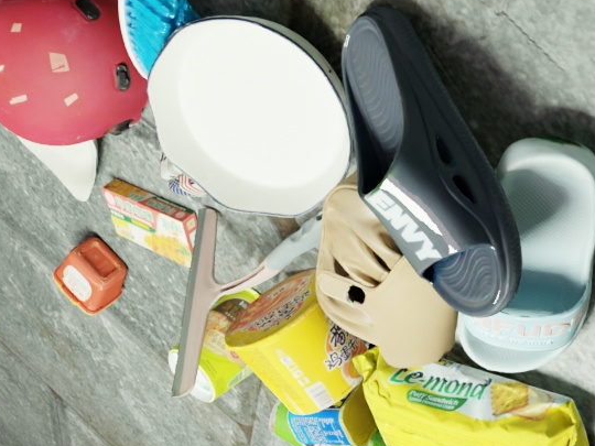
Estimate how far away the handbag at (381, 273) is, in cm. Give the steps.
Endpoints: (325, 201), (441, 358)
Physical size ≈ 18.0 cm
Size in the image = √((441 − 325)² + (358 − 201)²) = 195 px
Focal length ≈ 1010 px
Depth = focal length × physical size ÷ size in the image = 1010 × 18.0 ÷ 195 = 93.2 cm
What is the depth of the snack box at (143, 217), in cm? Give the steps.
Endpoints: (102, 193), (194, 236)
Physical size ≈ 13.0 cm
Size in the image = √((194 − 102)² + (236 − 193)²) = 102 px
Depth = focal length × physical size ÷ size in the image = 1010 × 13.0 ÷ 102 = 128.7 cm
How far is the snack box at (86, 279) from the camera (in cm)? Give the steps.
Endpoints: (68, 252), (116, 300)
Physical size ≈ 9.7 cm
Size in the image = √((116 − 68)² + (300 − 252)²) = 68 px
Depth = focal length × physical size ÷ size in the image = 1010 × 9.7 ÷ 68 = 144.1 cm
